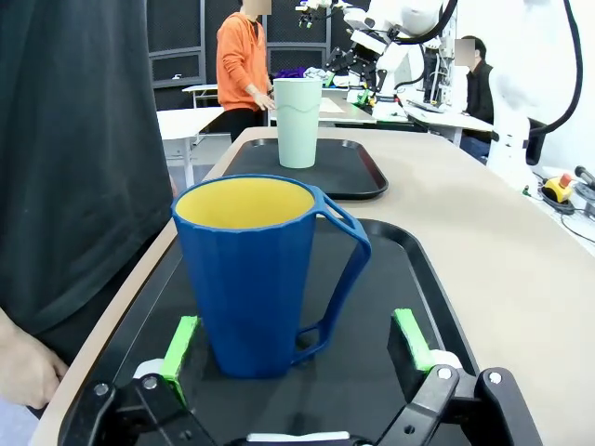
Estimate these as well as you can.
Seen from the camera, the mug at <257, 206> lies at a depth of 203 millimetres.
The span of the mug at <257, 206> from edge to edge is 97 millimetres.
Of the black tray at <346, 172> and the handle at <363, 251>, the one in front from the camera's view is the handle.
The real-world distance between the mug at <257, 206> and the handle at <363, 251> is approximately 69 millimetres.
